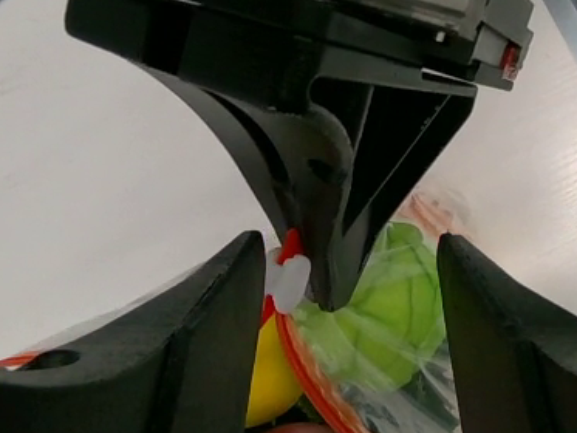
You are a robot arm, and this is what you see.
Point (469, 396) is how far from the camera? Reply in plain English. 12 centimetres or so.
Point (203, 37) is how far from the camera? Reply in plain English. 9 centimetres or so.
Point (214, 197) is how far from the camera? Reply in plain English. 47 centimetres or so.
